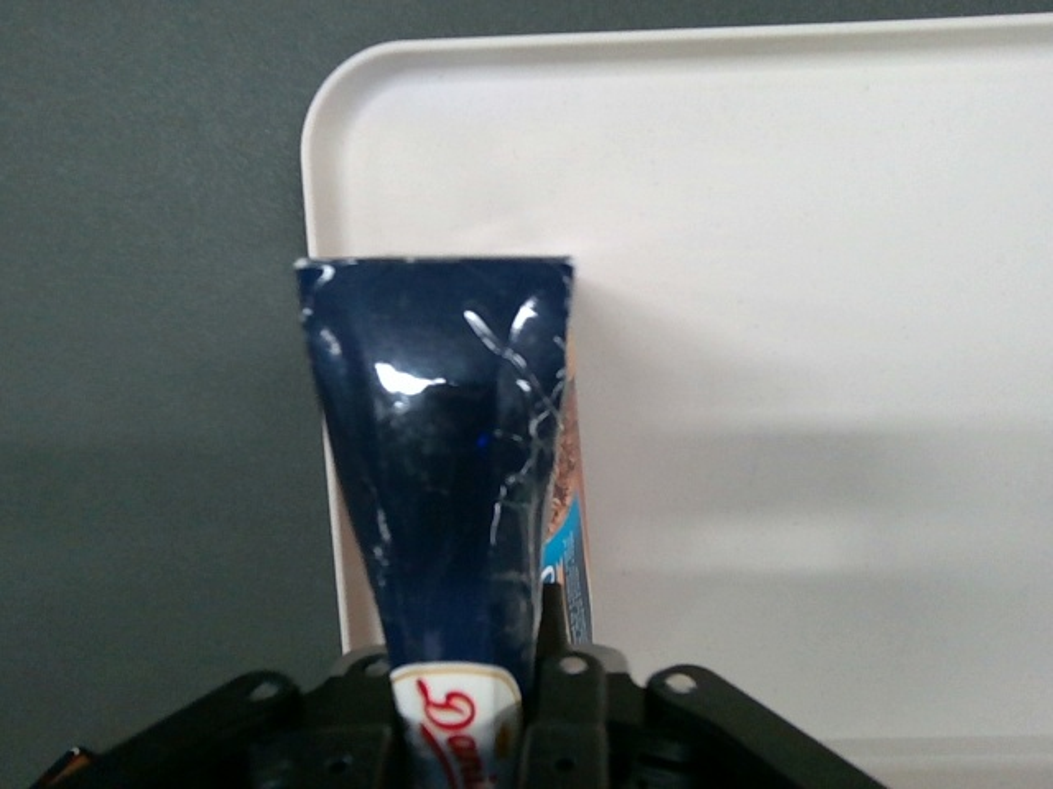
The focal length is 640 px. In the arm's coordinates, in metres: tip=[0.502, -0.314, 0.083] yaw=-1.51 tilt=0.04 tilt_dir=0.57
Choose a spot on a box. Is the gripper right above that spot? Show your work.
Box: at (575, 579)
Going straight down, the gripper lands at: (499, 529)
Error right in the picture ~ 0.023 m
Error up in the picture ~ 0.004 m
Picture right, in the arm's axes = (cos(yaw), sin(yaw)) = (cos(-1.51), sin(-1.51)) = (0.061, -0.998)
Picture up, in the arm's axes = (-sin(yaw), cos(yaw)) = (0.998, 0.061)
Move = error right * picture right + error up * picture up = 0.023 * (0.061, -0.998) + 0.004 * (0.998, 0.061) = (0.005, -0.023) m
Target = tip + move = (0.502, -0.314) + (0.005, -0.023) = (0.507, -0.337) m
Distance to move = sqrt(0.005**2 + (-0.023)**2) = 0.024 m
Lined up (within 0.02 m)? 0.024 >= 0.02, so no
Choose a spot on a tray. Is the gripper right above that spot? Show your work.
Tray: at (790, 329)
Going straight down, the gripper lands at: (499, 529)
Error right in the picture ~ 0.098 m
Error up in the picture ~ 0.068 m
Picture right, in the arm's axes = (cos(yaw), sin(yaw)) = (cos(-1.51), sin(-1.51)) = (0.061, -0.998)
Picture up, in the arm's axes = (-sin(yaw), cos(yaw)) = (0.998, 0.061)
Move = error right * picture right + error up * picture up = 0.098 * (0.061, -0.998) + 0.068 * (0.998, 0.061) = (0.074, -0.094) m
Target = tip + move = (0.502, -0.314) + (0.074, -0.094) = (0.576, -0.408) m
Distance to move = sqrt(0.074**2 + (-0.094)**2) = 0.120 m
Lined up (within 0.02 m)? 0.120 >= 0.02, so no
